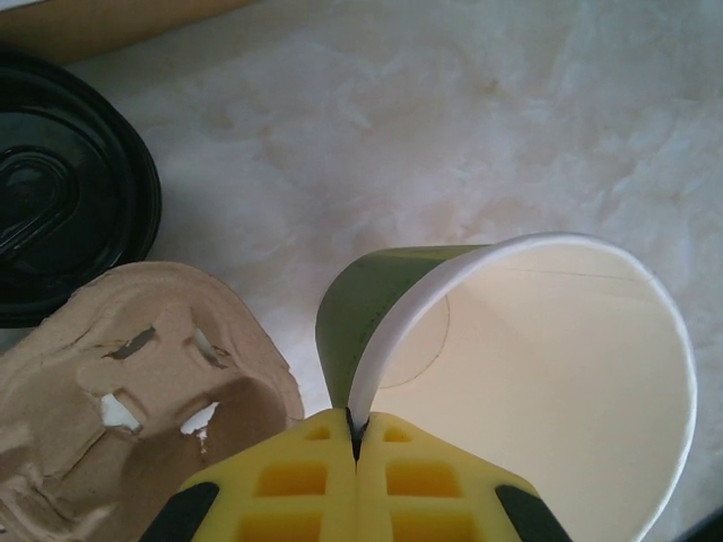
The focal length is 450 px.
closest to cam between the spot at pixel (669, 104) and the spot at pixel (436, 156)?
The spot at pixel (436, 156)

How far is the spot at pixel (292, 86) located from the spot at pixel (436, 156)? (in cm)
About 8.6 cm

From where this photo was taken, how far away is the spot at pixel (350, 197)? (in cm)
About 23.2 cm

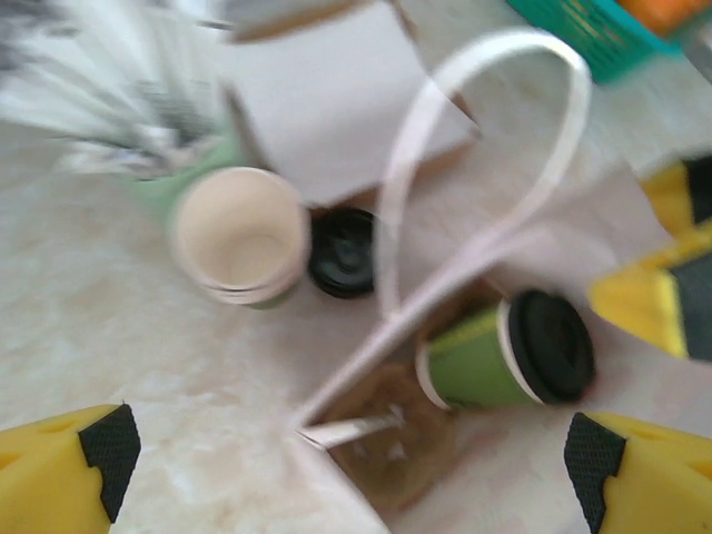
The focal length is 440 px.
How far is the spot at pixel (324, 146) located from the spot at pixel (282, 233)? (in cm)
About 11.4 cm

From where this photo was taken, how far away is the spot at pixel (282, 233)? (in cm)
About 38.6 cm

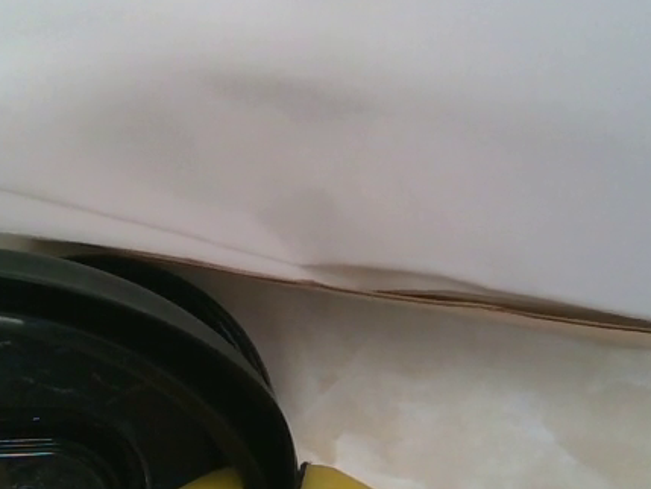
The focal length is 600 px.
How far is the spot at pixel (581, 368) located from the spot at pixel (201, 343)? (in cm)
About 13.7 cm

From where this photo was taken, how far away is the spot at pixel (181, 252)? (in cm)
About 11.9 cm

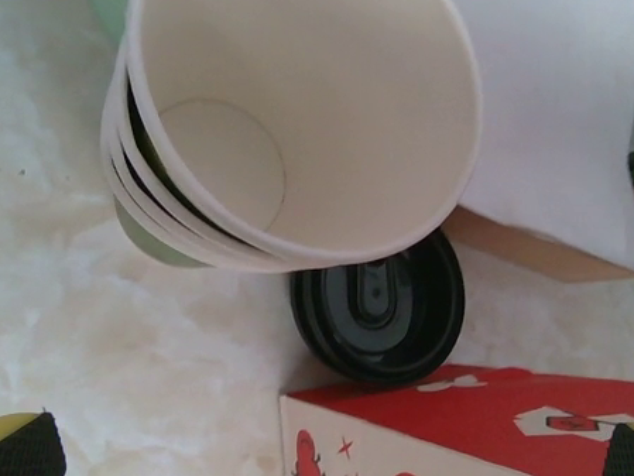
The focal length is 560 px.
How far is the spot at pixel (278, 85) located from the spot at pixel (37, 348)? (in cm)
About 14.7 cm

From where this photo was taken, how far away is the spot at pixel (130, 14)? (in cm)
About 10.8 cm

